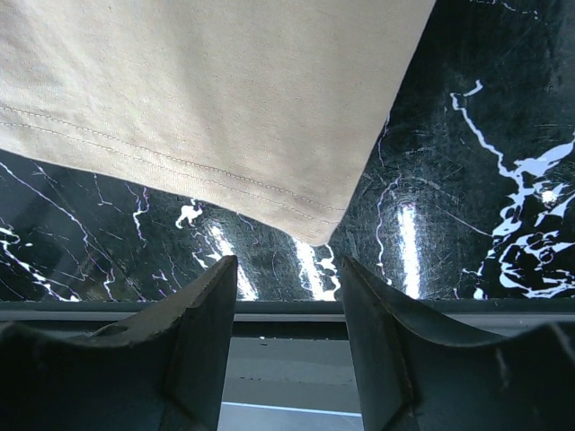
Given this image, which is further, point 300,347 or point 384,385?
point 300,347

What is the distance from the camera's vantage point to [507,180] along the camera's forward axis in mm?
144

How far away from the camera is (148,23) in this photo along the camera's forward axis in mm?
127

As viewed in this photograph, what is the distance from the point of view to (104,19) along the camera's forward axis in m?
0.13

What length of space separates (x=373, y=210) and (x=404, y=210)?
14 millimetres

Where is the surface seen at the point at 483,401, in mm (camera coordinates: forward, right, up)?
(46, 26, -24)

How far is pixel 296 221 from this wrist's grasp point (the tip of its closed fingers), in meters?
0.03

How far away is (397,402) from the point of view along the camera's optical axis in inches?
2.84

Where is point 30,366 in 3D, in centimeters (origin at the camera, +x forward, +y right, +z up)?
(3.8, -2.8, -1.6)

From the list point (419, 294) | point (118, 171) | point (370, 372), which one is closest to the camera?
point (370, 372)

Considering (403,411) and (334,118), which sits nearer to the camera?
(403,411)

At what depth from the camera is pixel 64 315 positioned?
0.30 m

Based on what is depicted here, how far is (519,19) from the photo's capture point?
107 mm

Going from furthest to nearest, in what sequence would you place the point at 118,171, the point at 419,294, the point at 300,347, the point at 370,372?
1. the point at 300,347
2. the point at 419,294
3. the point at 118,171
4. the point at 370,372

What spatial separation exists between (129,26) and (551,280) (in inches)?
8.76

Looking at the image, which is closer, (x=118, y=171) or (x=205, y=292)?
(x=205, y=292)

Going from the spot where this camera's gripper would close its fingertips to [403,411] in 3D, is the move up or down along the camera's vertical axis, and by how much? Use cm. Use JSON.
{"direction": "down", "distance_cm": 1.9}

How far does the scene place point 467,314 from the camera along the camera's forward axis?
217mm

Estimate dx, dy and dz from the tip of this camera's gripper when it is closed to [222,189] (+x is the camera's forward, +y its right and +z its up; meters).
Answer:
(0.022, -0.032, 0.034)

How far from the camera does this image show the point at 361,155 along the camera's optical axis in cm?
14.7

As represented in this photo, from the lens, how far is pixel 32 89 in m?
0.15

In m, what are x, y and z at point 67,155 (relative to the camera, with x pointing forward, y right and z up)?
(0.168, -0.107, 0.031)

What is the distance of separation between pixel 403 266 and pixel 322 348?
0.346 feet

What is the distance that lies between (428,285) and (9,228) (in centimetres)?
26.7

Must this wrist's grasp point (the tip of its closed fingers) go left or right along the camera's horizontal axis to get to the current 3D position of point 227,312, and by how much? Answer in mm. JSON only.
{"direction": "left", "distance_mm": 21}

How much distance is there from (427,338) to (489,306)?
172mm

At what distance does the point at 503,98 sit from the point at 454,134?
0.02m
